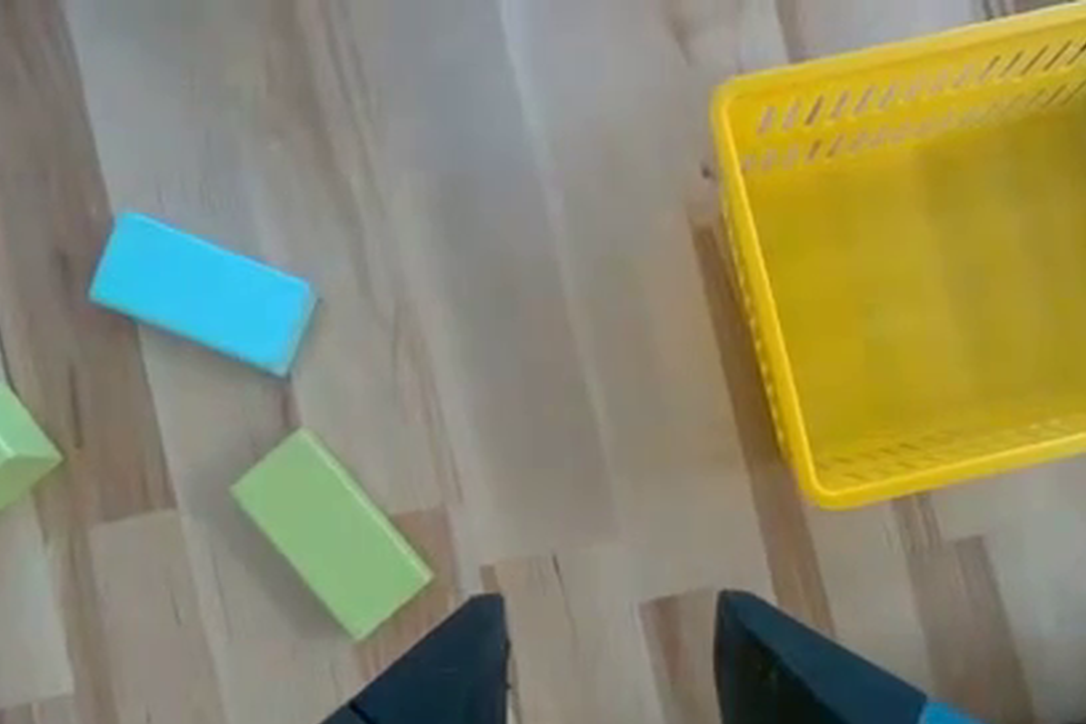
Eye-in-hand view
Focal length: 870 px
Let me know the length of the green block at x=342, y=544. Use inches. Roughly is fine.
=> 2 inches.
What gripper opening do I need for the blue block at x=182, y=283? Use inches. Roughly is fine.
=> 1 inch.
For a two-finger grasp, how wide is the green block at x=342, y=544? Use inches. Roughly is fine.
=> 1 inch.
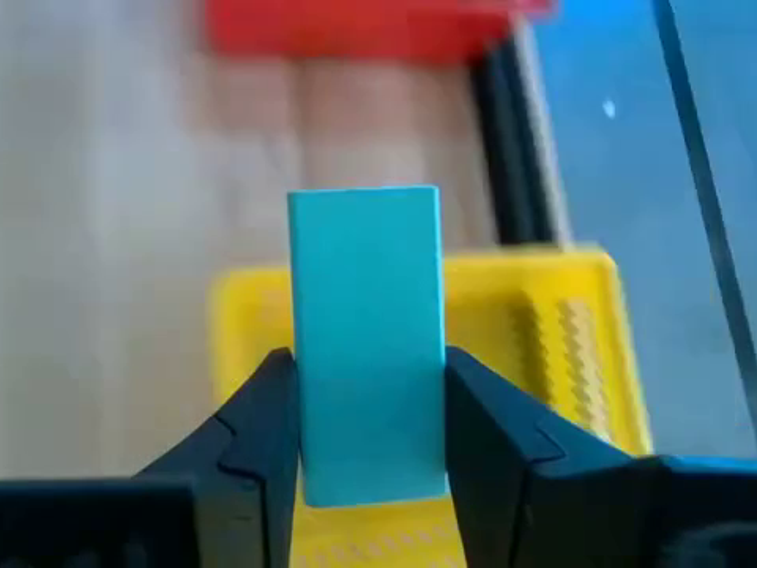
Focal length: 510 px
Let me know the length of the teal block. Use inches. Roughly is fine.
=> 2 inches.
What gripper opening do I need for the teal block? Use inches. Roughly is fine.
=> 1 inch.
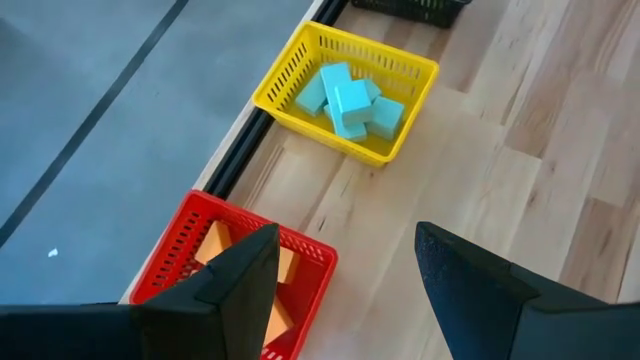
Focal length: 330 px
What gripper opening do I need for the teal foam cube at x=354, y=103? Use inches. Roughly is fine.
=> 1 inch.
